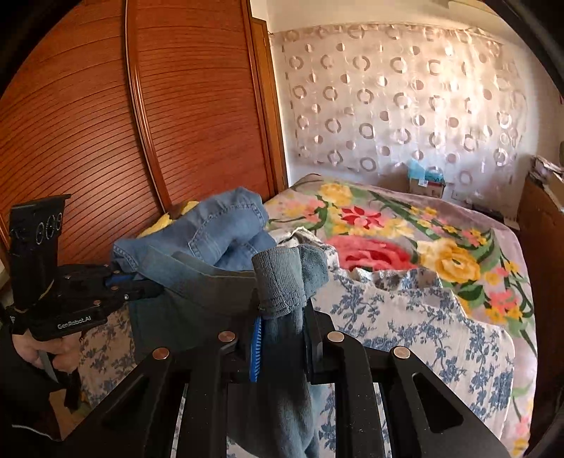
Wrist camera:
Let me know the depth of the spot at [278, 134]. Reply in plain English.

The depth is 196.3 cm.

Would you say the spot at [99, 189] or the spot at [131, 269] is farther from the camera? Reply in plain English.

The spot at [99, 189] is farther.

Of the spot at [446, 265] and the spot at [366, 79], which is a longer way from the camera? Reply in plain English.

Probably the spot at [366, 79].

